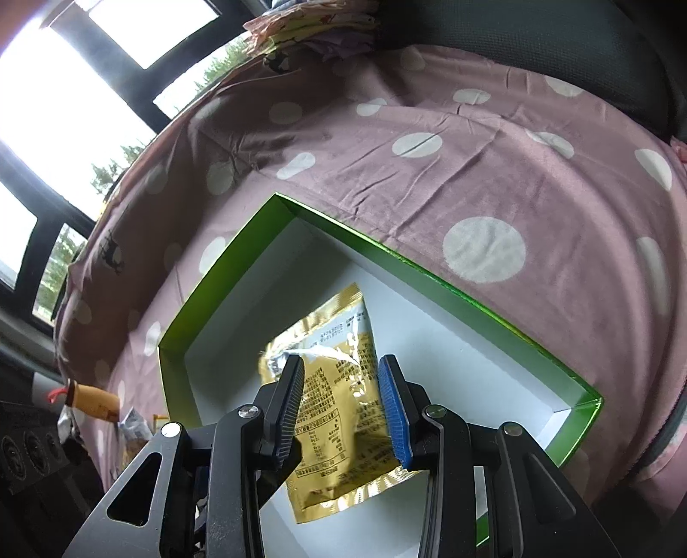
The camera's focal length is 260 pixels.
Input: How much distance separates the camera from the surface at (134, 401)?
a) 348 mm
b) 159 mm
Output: a
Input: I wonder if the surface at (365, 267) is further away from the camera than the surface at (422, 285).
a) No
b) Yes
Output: b
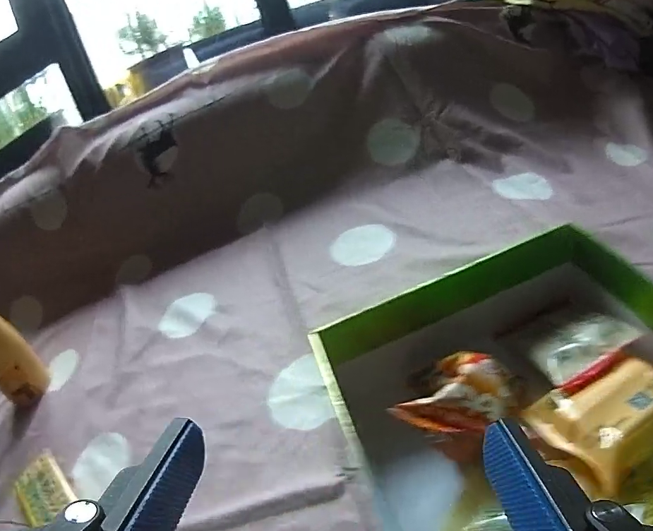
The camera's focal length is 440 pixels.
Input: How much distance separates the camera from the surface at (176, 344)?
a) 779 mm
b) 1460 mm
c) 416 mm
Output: c
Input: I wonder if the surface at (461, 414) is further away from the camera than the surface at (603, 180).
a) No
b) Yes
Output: a
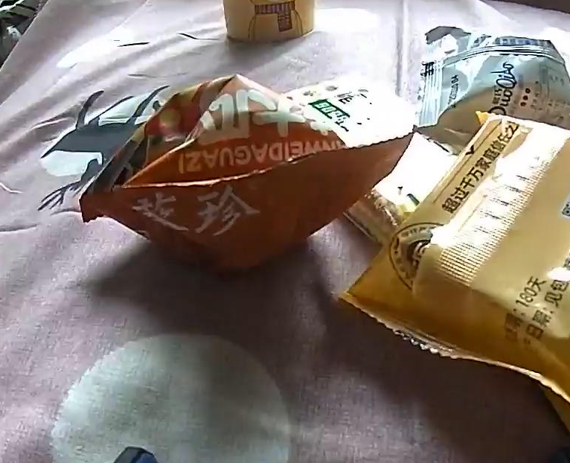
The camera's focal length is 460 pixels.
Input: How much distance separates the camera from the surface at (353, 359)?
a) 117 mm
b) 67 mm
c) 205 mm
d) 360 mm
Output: a
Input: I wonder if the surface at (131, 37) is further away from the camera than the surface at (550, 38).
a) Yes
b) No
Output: a
